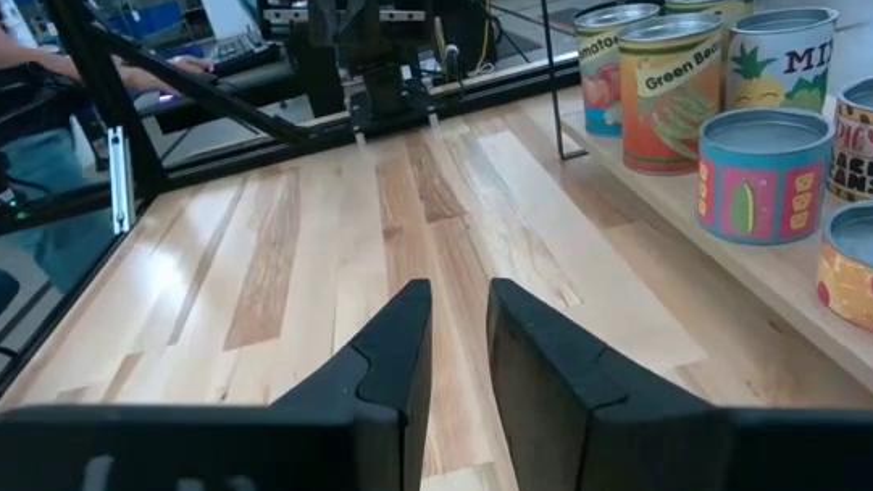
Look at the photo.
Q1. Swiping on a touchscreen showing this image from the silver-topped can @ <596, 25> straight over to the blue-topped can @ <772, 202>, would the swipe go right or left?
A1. right

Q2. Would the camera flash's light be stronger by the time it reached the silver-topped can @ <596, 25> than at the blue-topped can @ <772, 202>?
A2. no

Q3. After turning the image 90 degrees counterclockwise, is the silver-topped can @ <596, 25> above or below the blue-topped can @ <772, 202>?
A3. below

